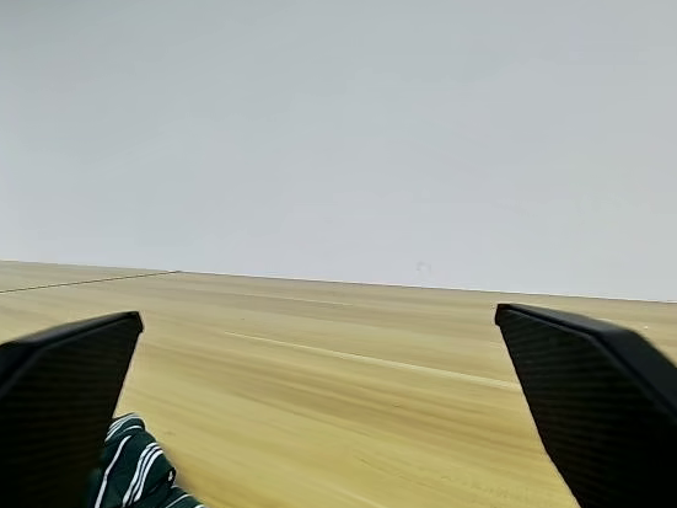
point (x=500, y=385) z-depth (meters): 0.322
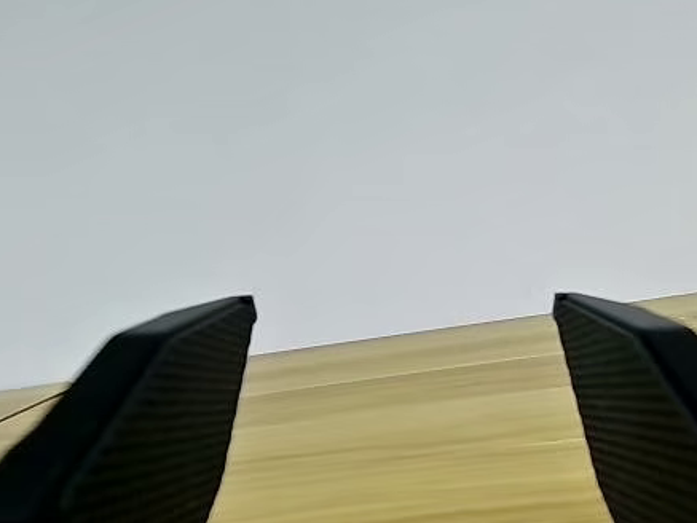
point (x=401, y=460) z-depth (meters): 0.345
